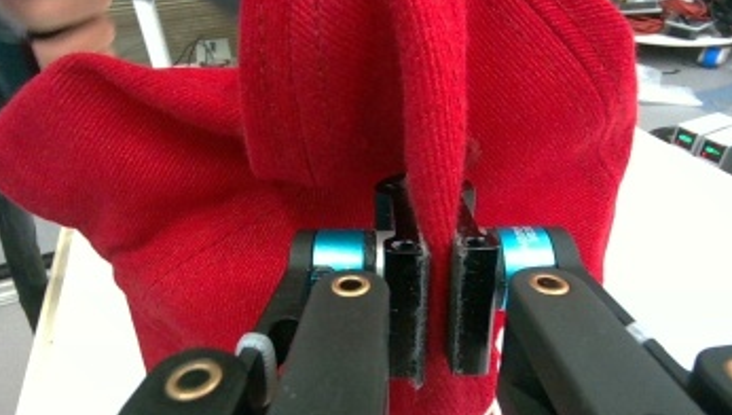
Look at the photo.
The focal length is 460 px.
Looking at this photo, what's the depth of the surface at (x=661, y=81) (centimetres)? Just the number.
222.1

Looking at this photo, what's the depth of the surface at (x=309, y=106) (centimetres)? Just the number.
9.4

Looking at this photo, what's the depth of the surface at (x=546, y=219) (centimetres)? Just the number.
12.9

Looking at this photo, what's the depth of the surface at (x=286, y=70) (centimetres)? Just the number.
8.9

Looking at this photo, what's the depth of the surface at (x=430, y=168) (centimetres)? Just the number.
8.5

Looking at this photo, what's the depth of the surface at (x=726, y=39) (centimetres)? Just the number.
230.3

